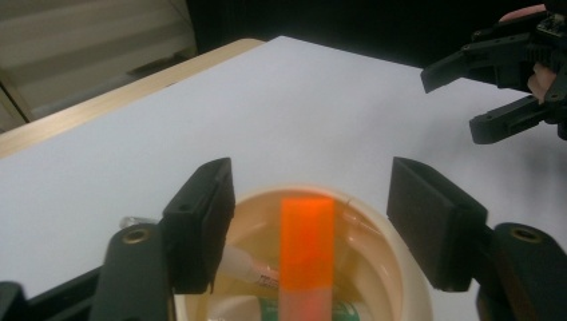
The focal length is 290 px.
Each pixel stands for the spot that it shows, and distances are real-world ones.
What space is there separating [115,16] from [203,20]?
0.392 meters

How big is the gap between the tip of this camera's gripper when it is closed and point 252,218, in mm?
41

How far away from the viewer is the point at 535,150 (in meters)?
0.309

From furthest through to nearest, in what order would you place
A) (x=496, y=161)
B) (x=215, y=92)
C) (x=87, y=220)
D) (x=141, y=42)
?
(x=141, y=42)
(x=215, y=92)
(x=496, y=161)
(x=87, y=220)

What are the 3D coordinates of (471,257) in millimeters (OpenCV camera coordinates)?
(45, 23, 70)

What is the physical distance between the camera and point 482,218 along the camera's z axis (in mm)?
66

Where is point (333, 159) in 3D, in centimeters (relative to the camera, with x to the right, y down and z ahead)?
(5.2, -0.1, 30.2)

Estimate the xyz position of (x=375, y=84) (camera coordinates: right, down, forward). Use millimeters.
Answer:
(135, -112, 429)

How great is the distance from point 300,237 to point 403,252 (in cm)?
4.7

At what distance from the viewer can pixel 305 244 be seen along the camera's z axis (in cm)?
12.9

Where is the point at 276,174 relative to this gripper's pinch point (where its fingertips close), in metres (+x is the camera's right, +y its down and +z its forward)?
(-0.017, 0.006, 0.174)

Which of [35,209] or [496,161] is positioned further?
[496,161]

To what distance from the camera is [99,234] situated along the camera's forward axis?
23.6 cm

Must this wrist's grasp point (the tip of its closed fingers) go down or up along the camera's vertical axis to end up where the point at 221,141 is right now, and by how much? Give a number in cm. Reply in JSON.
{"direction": "up", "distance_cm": 3.0}

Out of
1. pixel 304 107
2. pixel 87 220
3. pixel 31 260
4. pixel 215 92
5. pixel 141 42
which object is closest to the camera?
pixel 31 260

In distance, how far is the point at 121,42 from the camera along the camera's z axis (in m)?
1.380

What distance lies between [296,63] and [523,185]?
13.89 inches

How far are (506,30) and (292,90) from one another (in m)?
0.248

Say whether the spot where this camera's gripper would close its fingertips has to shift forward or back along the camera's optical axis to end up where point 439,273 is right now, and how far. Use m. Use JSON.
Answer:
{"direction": "back", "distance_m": 0.041}

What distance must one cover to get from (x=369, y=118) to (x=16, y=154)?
1.327ft

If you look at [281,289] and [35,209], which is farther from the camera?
[35,209]

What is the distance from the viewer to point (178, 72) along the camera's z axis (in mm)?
516

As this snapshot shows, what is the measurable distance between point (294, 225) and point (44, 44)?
1.505m

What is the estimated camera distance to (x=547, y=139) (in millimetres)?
322

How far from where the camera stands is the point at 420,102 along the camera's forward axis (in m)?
0.389

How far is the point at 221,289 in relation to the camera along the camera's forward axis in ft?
0.444

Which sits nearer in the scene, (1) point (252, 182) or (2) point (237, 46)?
(1) point (252, 182)
